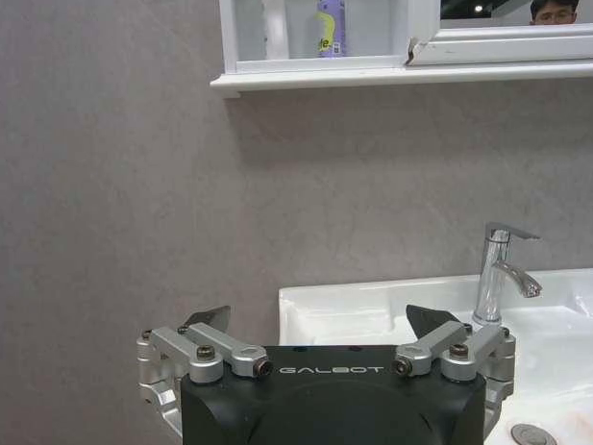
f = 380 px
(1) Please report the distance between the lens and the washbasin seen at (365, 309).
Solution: Around 714 millimeters.
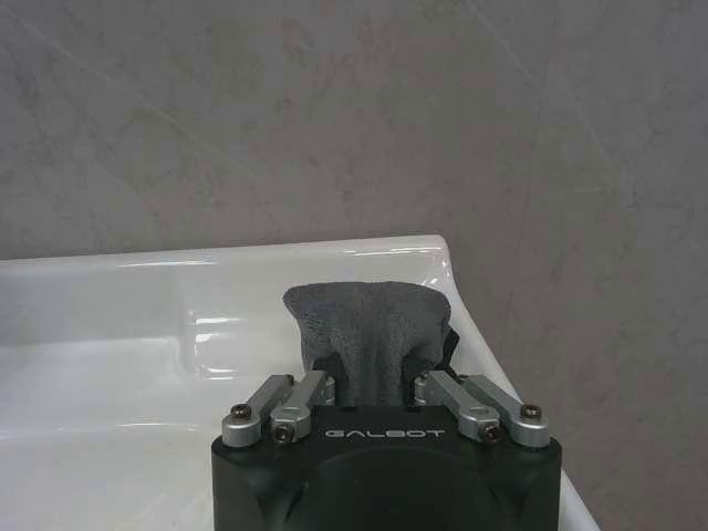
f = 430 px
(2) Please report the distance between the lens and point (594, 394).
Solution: Around 472 millimeters.
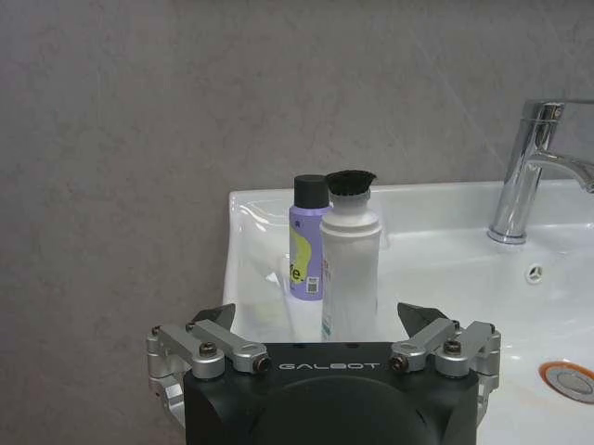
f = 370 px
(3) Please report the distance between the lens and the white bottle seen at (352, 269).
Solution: Around 229 millimeters.
